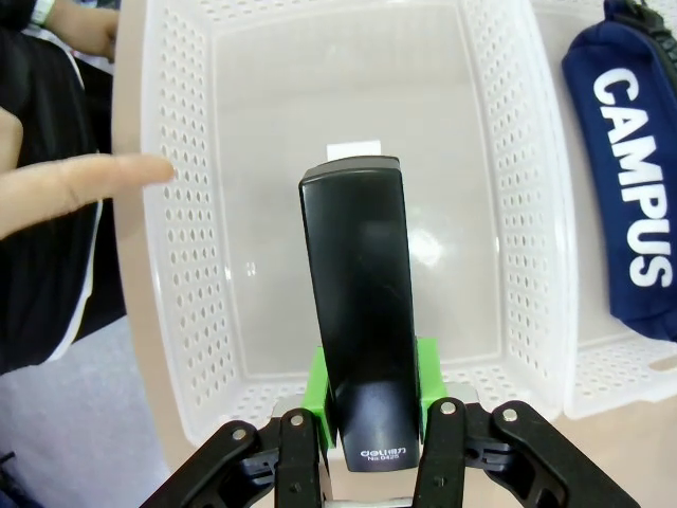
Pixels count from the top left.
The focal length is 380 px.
1. How far away from the viewer does the black stapler at 359,319 sit?
A) 23 centimetres B) 11 centimetres C) 16 centimetres D) 7 centimetres
B
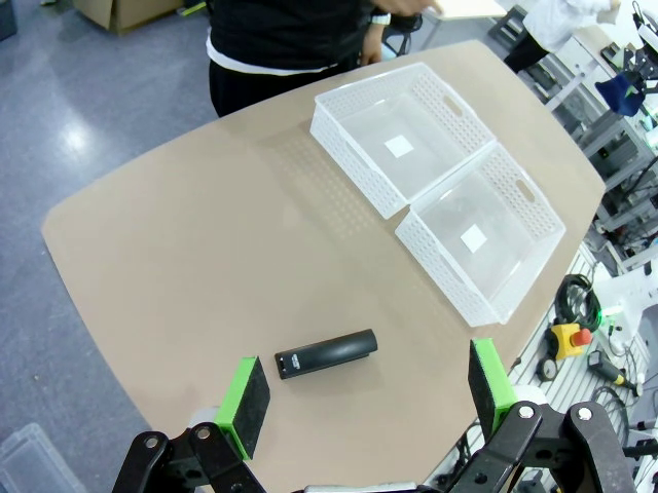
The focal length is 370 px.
2. How far away from the viewer does the point at 230,328 sit?
A) 157 centimetres B) 83 centimetres C) 44 centimetres D) 23 centimetres
C
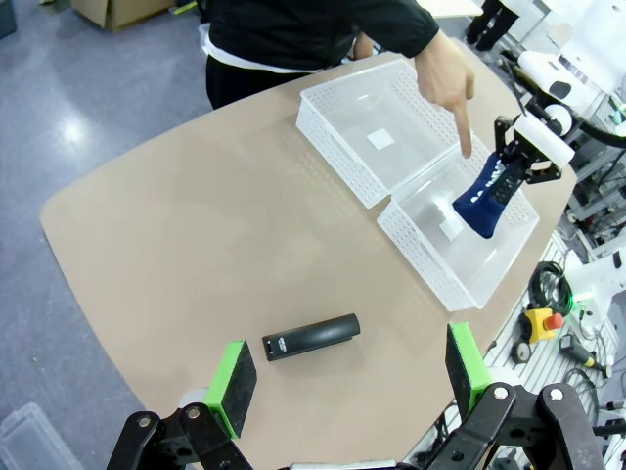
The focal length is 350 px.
3. How far away from the viewer does the pouch at 486,195 sit?
A) 23 centimetres B) 11 centimetres C) 45 centimetres
C
